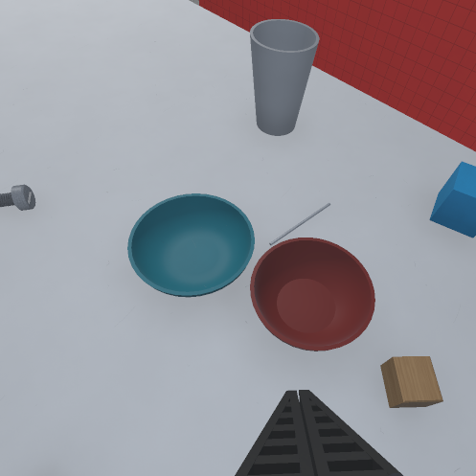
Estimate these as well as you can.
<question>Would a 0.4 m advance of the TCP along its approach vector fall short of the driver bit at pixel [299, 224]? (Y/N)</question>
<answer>N</answer>
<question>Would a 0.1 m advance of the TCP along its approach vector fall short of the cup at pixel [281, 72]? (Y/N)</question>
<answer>Y</answer>
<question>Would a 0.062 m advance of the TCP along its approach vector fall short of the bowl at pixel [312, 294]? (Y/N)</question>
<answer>Y</answer>
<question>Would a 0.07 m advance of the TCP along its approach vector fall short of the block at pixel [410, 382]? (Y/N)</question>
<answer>Y</answer>
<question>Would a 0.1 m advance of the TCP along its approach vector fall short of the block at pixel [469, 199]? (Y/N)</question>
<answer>Y</answer>
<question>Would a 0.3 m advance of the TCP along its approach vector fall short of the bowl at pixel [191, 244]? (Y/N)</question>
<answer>N</answer>
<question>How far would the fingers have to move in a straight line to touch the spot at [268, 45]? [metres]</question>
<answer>0.365 m</answer>
